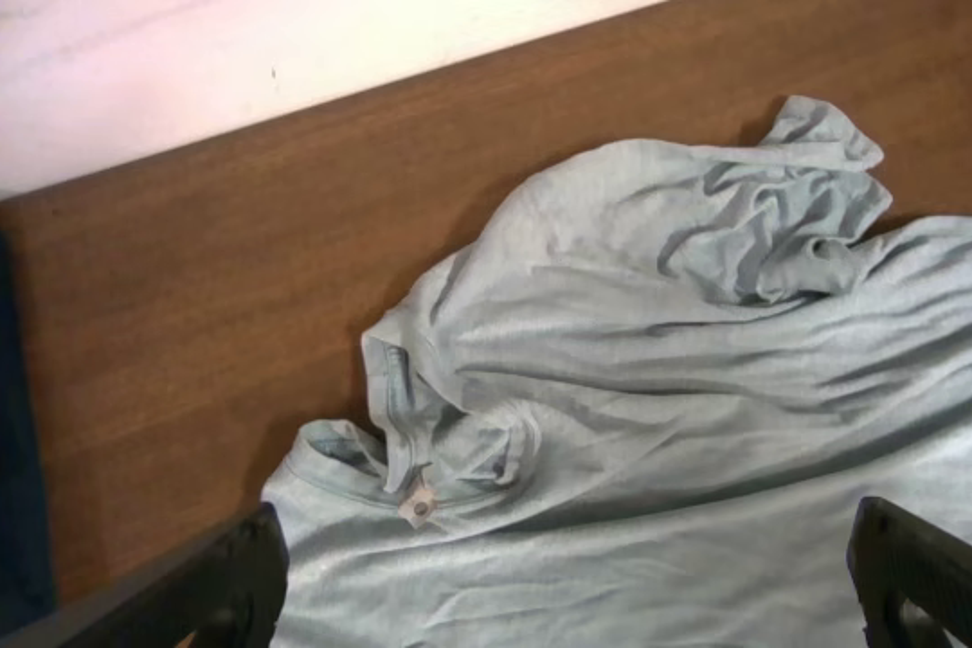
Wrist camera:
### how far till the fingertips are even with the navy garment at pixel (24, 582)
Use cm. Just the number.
12

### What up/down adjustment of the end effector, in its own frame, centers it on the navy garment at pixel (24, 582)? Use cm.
down 15

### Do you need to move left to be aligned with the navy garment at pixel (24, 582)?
Yes.

